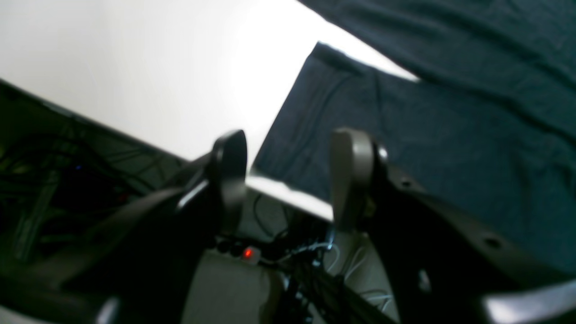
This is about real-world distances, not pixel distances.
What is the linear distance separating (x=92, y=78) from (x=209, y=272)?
76.7 centimetres

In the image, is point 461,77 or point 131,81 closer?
point 131,81

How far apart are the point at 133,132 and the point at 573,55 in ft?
1.337

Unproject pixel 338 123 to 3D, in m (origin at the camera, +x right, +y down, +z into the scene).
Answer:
(0.032, -0.029, 0.173)

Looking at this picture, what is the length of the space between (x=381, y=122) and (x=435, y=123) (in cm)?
4.7

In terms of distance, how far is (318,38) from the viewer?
0.597 feet

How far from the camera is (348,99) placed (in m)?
0.177

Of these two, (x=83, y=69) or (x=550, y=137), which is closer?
(x=83, y=69)

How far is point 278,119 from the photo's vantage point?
164 mm

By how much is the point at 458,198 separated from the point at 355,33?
0.490 feet

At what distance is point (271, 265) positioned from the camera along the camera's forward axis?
767 millimetres

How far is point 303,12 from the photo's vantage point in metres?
0.183

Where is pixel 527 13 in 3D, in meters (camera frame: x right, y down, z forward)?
(0.234, -0.150, 0.237)

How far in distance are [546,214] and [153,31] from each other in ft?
1.093

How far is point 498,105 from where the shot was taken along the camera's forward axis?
208 mm

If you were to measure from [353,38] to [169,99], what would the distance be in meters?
0.141

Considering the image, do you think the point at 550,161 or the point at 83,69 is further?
the point at 550,161

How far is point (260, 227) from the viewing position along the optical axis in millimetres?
830

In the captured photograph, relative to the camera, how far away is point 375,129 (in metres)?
0.178

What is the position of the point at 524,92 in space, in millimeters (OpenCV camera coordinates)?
(209, -66, 218)

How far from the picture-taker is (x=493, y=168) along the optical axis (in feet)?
0.642
